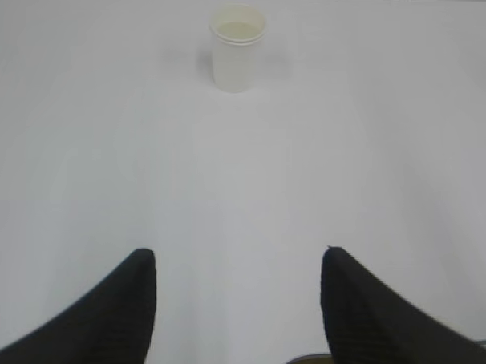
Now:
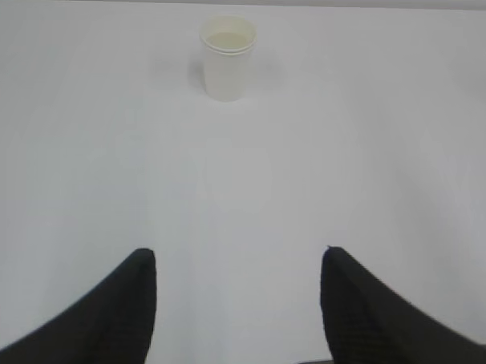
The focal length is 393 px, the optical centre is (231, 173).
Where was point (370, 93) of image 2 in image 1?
[382, 85]
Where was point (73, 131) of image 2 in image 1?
[80, 121]
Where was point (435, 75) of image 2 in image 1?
[449, 68]
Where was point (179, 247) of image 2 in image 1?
[186, 240]
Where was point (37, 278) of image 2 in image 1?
[44, 270]
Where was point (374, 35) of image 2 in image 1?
[386, 26]
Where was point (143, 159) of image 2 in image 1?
[151, 151]
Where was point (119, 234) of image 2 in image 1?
[126, 226]
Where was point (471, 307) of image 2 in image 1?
[482, 306]
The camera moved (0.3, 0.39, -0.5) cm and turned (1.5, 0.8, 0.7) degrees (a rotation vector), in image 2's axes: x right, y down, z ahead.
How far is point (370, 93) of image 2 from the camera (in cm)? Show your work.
In image 1: (382, 85)
Lens distortion: small
Without the rotation = (382, 85) rotated by (-1.5, -0.8, -0.7) degrees = (374, 94)
Parallax in x = 374 − 370 = 4 px, too small to triangulate
Depth by eye ≈ 57.1 cm
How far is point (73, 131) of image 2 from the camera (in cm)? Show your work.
In image 1: (80, 121)
Lens distortion: small
Without the rotation = (80, 121) rotated by (-1.5, -0.8, -0.7) degrees = (74, 133)
Parallax in y = 133 − 131 = 2 px, too small to triangulate
Depth by eye ≈ 47.8 cm
